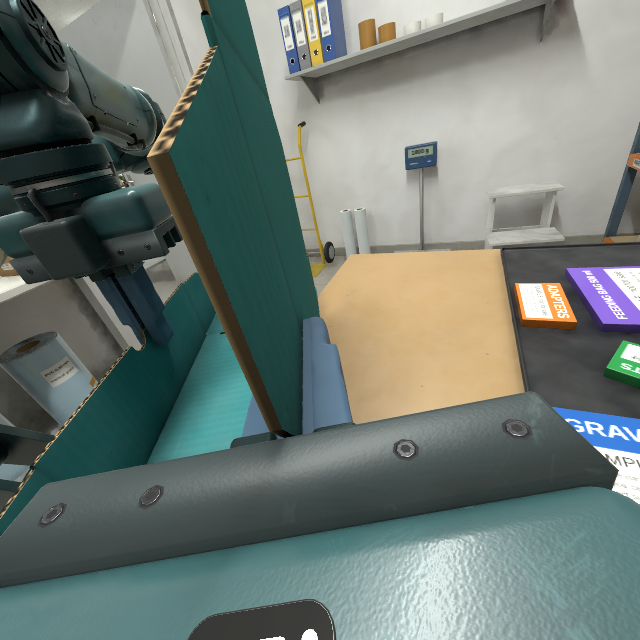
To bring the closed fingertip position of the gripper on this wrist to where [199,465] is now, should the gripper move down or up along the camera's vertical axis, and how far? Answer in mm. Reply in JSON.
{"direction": "down", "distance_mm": 22}

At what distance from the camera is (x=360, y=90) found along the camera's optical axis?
2.146 meters

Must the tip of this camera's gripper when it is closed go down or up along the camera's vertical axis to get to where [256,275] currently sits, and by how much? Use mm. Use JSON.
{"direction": "up", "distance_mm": 19}

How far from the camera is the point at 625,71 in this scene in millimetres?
1640

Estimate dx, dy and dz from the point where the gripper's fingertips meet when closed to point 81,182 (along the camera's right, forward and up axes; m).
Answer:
(-0.150, 0.045, 0.100)

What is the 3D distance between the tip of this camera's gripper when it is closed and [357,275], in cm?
48.6

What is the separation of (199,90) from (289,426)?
7.1cm

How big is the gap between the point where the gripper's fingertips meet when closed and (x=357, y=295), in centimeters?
40.7

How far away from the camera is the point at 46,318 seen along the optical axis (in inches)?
54.93

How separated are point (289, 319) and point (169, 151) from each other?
72 mm

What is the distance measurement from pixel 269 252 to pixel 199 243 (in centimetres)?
5.2

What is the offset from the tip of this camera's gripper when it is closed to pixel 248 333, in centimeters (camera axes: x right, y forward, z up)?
(-0.4, -9.9, 0.6)

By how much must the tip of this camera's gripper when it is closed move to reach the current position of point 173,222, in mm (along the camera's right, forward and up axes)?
(-113, 94, 89)

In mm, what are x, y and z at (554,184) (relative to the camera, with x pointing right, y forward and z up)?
(1475, 1870, 852)

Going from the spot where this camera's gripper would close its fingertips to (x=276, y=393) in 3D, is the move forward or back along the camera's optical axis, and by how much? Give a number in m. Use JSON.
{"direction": "back", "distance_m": 0.088}

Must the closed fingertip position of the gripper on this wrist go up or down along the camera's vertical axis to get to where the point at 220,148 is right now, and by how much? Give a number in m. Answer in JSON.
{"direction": "up", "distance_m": 0.044}

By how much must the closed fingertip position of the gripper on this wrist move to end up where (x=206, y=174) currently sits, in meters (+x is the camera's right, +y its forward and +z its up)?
(-0.010, -0.104, 0.032)

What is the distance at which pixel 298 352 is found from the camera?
0.111m

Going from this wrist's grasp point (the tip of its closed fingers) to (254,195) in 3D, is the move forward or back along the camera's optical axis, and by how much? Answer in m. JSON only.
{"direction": "back", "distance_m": 0.064}

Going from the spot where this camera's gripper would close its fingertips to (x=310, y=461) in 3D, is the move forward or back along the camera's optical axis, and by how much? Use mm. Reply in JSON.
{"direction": "back", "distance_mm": 94}
